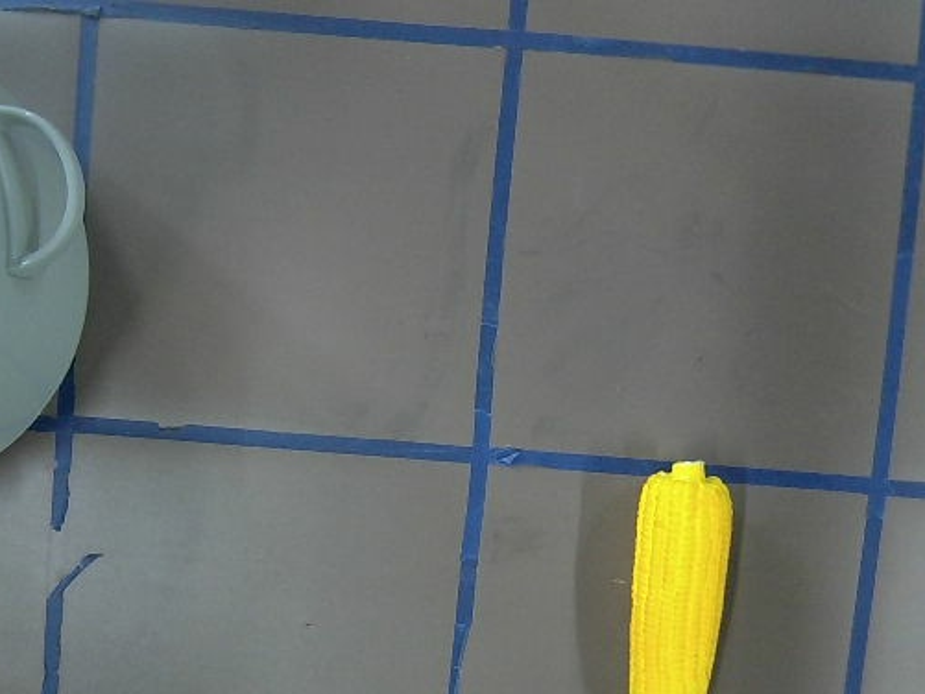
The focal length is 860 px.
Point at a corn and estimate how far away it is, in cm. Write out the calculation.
Pixel: (680, 621)
Edges: (630, 620), (721, 628)
Span in the image = sqrt((721 - 630)^2 + (628 - 620)^2) = 91 px
True span ≈ 4.8 cm
Distance from the camera = focal length * true span / span in the image = 860 * 4.8 / 91 = 45.4 cm
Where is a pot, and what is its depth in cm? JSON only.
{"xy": [6, 316], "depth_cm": 37.2}
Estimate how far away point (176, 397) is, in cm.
49.7
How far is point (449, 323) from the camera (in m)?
0.493
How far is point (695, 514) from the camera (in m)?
0.456
